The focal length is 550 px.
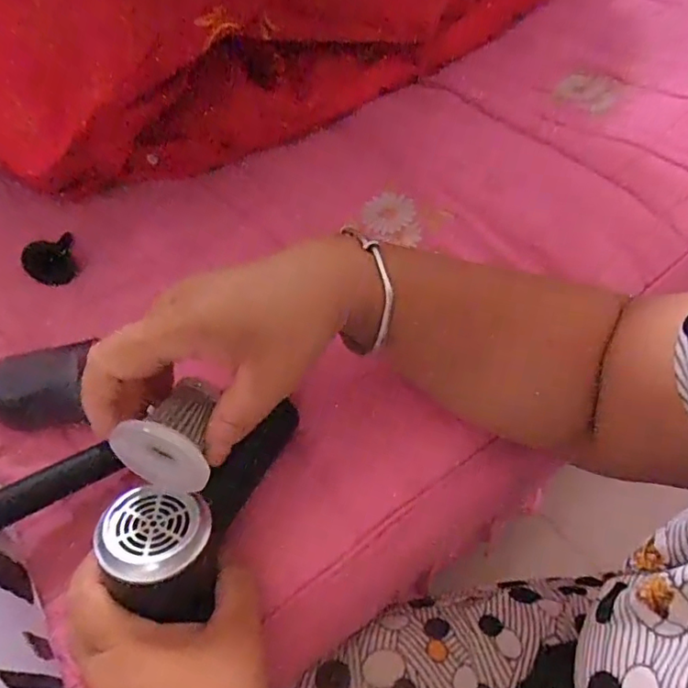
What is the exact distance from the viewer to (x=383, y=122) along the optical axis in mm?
524

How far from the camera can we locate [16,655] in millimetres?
267

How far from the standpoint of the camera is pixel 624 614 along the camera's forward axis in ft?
0.833

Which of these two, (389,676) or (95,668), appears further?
(389,676)

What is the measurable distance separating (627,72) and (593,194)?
18.7 centimetres

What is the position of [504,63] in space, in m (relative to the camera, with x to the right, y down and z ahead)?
(0.168, -0.292, 0.571)

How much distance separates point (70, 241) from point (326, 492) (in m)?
0.330

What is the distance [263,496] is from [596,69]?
1.698 feet

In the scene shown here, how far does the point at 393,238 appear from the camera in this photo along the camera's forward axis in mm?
462

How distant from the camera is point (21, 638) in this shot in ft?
0.920

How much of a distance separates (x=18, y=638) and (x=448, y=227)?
0.397 meters

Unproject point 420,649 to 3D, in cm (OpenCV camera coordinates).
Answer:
(5.0, 19.8, 35.6)

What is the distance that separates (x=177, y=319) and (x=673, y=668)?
0.255 metres

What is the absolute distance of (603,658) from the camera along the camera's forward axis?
0.254 meters

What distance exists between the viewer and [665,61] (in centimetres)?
53.8

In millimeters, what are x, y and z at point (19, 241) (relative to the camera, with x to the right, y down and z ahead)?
(-304, -96, 515)

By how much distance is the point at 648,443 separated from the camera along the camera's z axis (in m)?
0.325

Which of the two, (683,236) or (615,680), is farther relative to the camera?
(683,236)

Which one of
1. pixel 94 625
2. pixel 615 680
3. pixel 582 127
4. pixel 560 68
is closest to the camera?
pixel 615 680

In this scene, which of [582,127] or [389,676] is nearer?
[389,676]

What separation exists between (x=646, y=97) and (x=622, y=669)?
1.583 ft

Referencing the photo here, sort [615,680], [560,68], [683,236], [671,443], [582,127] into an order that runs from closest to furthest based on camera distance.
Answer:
[615,680]
[671,443]
[683,236]
[582,127]
[560,68]

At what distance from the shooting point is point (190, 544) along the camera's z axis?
0.883 feet
